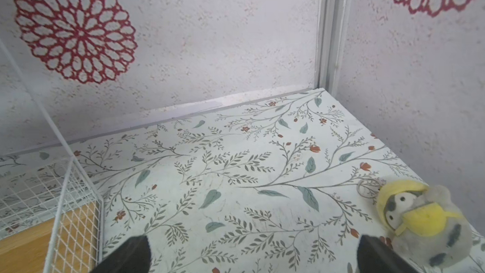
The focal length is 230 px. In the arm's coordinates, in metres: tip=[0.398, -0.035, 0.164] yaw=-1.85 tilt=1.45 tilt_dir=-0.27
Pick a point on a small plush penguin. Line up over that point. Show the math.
Small plush penguin: pixel (423, 221)
Where the gripper would land: below the picture
Offset right in the picture ≈ 0.144 m
Offset up in the picture ≈ 0.074 m
Picture right, in the arm's axes = (cos(yaw), sin(yaw)) = (cos(-1.85), sin(-1.85)) = (-0.276, -0.961)
Picture up, in the arm's axes = (-sin(yaw), cos(yaw)) = (0.961, -0.276)
Move = offset right × picture right + offset up × picture up = 0.144 × (-0.276, -0.961) + 0.074 × (0.961, -0.276) = (0.031, -0.159) m
New position = tip + move = (0.398, -0.035) + (0.031, -0.159) = (0.429, -0.194) m
Length of the move = √(0.031² + (-0.159)²) = 0.162 m
Lined up to begin with (within 0.02 m)? 0.162 ≥ 0.02, so no
